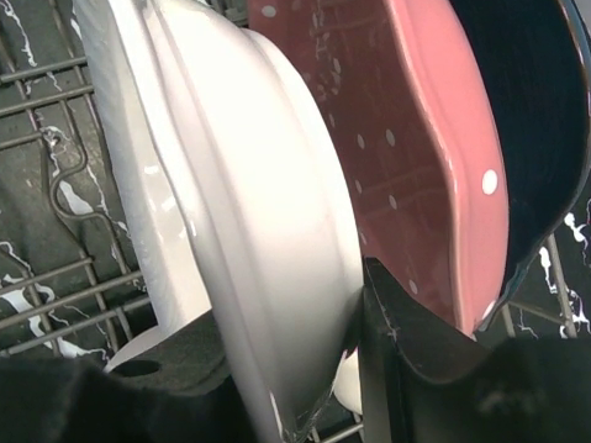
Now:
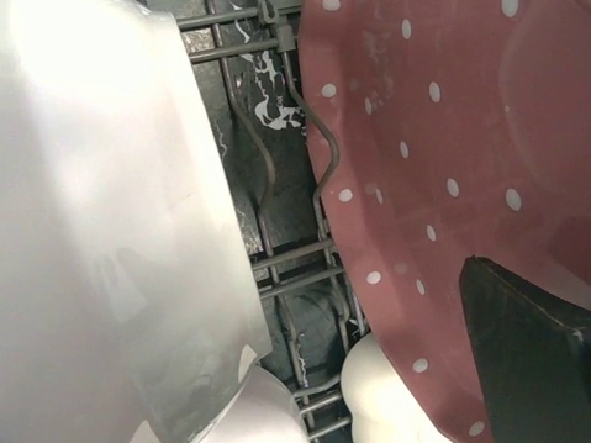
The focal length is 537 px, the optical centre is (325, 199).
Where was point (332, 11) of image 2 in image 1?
[271, 18]
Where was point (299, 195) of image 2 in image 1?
hidden
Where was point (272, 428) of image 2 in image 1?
hidden
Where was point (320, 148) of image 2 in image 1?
hidden
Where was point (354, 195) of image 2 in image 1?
hidden
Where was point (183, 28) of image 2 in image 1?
hidden
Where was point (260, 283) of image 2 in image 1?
hidden
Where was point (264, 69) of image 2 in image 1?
hidden
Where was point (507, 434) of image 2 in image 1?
on the gripper
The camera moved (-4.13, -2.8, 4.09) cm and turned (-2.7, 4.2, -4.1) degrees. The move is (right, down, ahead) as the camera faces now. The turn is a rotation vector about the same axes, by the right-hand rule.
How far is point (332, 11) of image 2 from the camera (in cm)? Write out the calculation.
Match in image 1: (271, 18)
Lens distortion: small
Corrected for the turn = (271, 18) rotated by (2.7, -4.2, 4.1) degrees = (244, -17)
Shift in x = 244 - 332 = -88 px
Pixels from centre = 244 - 325 = -81 px
Depth = (focal length * move right - pixels from centre * move ahead) / shift = (537 * (-4.13) - (-81) * 4.09) / (-88) = (-2217.81 - (-331.29)) / (-88) = -1886.52 / (-88) = 21.4 cm
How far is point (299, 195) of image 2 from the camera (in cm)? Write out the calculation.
Match in image 1: hidden, so can't triangulate
Depth by eye: about 26.8 cm
